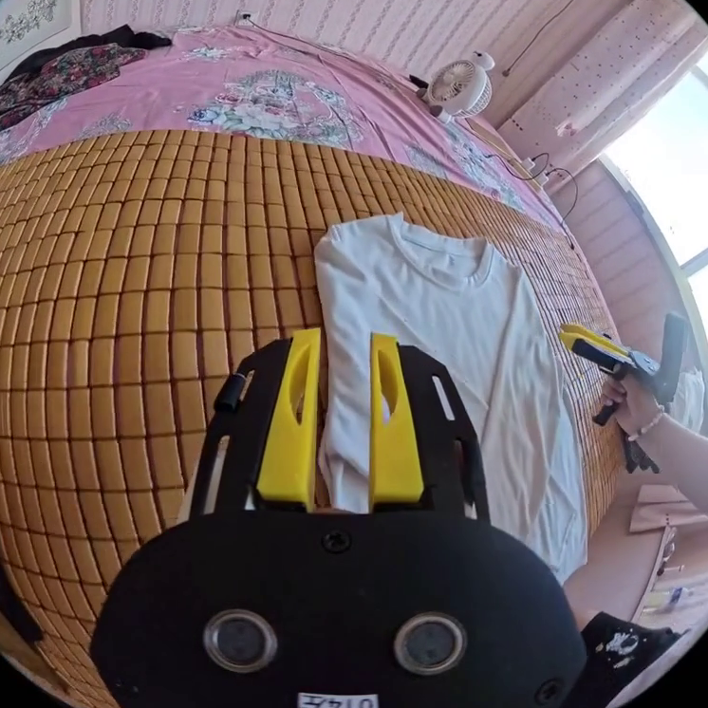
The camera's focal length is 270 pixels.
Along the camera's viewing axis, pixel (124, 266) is 186 mm out.
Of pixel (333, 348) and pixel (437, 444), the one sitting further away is pixel (333, 348).
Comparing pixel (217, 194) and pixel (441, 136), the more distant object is pixel (441, 136).
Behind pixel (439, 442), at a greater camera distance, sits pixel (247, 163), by 207 mm.
